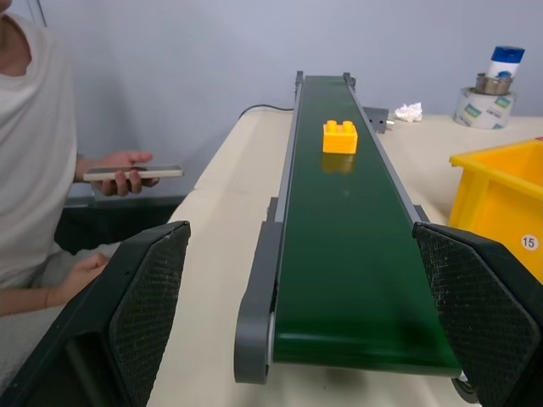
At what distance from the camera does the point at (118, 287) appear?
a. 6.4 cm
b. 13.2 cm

a

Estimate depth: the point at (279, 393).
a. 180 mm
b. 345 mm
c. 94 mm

a

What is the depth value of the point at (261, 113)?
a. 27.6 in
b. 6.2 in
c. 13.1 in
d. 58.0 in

a

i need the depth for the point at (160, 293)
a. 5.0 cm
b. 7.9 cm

b

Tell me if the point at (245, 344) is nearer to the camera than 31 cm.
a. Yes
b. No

a

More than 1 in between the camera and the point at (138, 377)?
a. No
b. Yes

b

